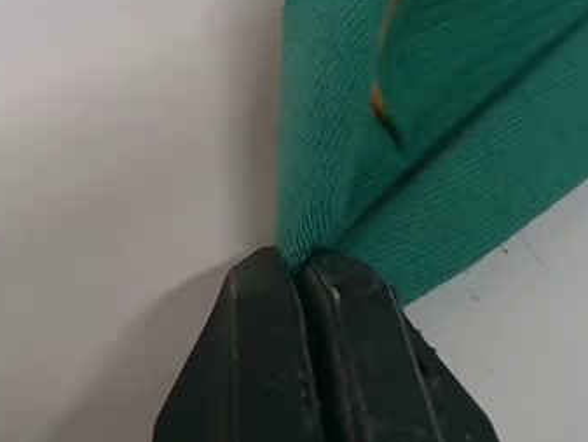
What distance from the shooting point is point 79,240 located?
3.88 inches

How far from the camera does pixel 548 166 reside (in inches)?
4.63

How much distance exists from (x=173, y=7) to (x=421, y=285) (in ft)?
0.195

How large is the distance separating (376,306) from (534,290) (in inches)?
2.21

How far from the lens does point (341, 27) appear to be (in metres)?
0.093

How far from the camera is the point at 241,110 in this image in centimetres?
11.4

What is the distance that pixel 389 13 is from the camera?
9.9 centimetres

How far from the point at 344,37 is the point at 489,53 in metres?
0.035

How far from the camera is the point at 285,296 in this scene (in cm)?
7.7

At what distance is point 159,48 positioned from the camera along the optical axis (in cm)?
10.9

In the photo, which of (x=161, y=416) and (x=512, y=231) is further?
(x=512, y=231)

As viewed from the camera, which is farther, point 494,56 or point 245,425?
point 494,56

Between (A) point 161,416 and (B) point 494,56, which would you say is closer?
(A) point 161,416

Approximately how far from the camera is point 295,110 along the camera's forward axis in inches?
3.69

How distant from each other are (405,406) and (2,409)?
0.057 meters

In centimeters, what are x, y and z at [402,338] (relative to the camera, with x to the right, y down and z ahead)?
(1.1, 1.2, 7.3)

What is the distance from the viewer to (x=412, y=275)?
0.339 ft

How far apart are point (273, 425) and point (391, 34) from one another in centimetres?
6.5

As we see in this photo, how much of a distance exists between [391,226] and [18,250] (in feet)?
0.176

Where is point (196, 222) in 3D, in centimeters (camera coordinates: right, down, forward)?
(-1.5, 0.0, 10.7)

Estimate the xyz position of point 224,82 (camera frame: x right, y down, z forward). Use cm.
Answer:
(-1.2, -2.3, 11.3)
